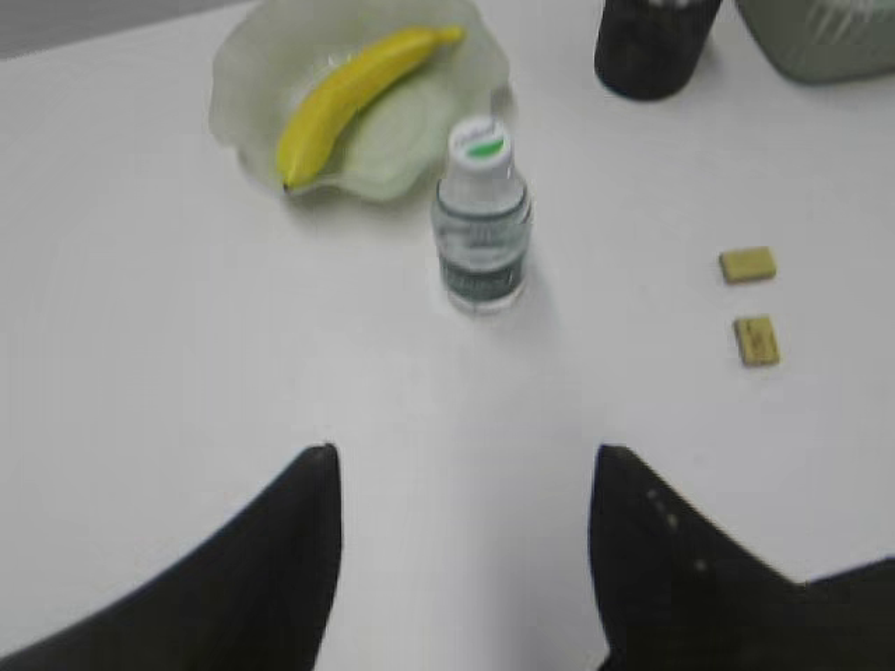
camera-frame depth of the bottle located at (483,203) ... 35.0 centimeters
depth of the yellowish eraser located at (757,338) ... 44.7 centimeters
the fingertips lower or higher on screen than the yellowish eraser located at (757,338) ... lower
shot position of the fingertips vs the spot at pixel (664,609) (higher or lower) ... higher
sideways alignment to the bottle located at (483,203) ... 1.4 centimeters right
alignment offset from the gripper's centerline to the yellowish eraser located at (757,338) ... 19.5 centimeters right, 10.2 centimeters down
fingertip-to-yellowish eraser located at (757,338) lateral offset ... 19.5 centimeters right
